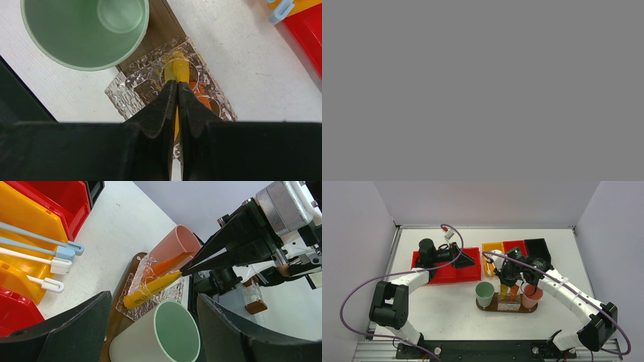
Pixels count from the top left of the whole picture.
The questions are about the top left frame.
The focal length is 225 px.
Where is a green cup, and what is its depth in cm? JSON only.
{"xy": [85, 7], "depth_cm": 24.2}
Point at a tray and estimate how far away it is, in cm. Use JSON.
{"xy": [162, 22], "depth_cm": 28.5}
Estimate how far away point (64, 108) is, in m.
0.33
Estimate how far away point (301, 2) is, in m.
0.26
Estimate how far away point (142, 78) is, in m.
0.21
